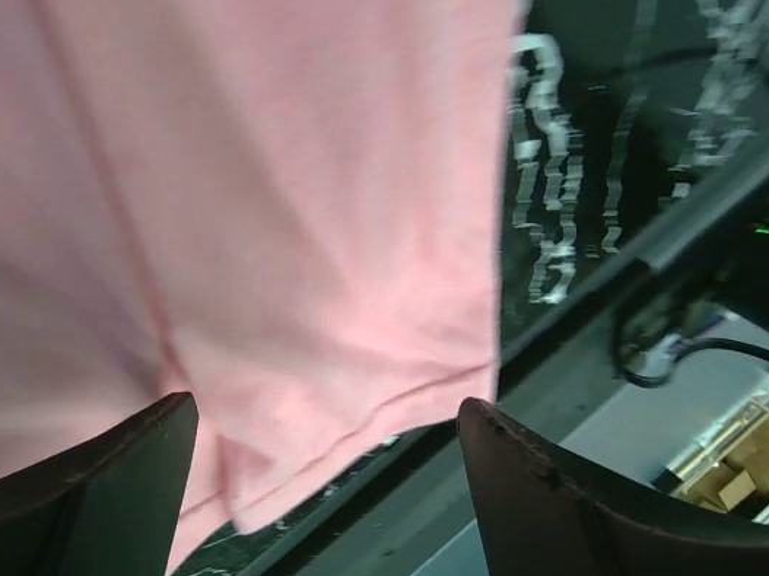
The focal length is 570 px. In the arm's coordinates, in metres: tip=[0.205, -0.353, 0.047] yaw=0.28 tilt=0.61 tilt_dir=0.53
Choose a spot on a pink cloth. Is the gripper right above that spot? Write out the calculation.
Pink cloth: at (148, 187)
Going straight down, the gripper lands at: (269, 339)
Gap right in the picture ~ -0.023 m
Gap up in the picture ~ 0.053 m
Picture right, in the arm's axes = (cos(yaw), sin(yaw)) = (cos(0.28), sin(0.28)) = (0.961, 0.276)
Picture up, in the arm's axes = (-sin(yaw), cos(yaw)) = (-0.276, 0.961)
Move = gap right * picture right + gap up * picture up = -0.023 * (0.961, 0.276) + 0.053 * (-0.276, 0.961) = (-0.037, 0.045) m
New position = tip + move = (0.205, -0.353) + (-0.037, 0.045) = (0.168, -0.308) m
Distance to move = sqrt((-0.037)**2 + 0.045**2) = 0.058 m
Lined up (within 0.02 m)? 0.058 >= 0.02, so no
